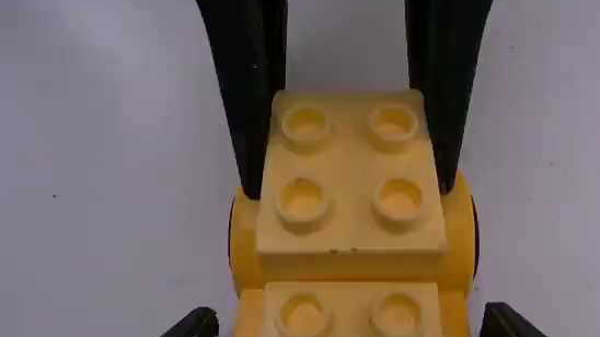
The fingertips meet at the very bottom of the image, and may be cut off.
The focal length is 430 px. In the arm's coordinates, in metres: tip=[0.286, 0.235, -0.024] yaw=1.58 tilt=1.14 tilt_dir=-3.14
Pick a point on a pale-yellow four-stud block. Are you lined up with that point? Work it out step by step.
Pale-yellow four-stud block: at (348, 218)
Where the gripper would land, going straight down: (354, 330)
Error right in the picture ≈ -0.001 m
Error up in the picture ≈ 0.010 m
Picture right, in the arm's axes = (cos(yaw), sin(yaw)) = (cos(1.58), sin(1.58)) = (-0.009, 1.000)
Picture up, in the arm's axes = (-sin(yaw), cos(yaw)) = (-1.000, -0.009)
Move = error right × picture right + error up × picture up = -0.001 × (-0.009, 1.000) + 0.010 × (-1.000, -0.009) = (-0.010, -0.001) m
New position = tip + move = (0.286, 0.235) + (-0.010, -0.001) = (0.276, 0.234) m
Length of the move = √((-0.010)² + (-0.001)²) = 0.010 m
Lined up (within 0.02 m)? 0.010 < 0.02, so yes
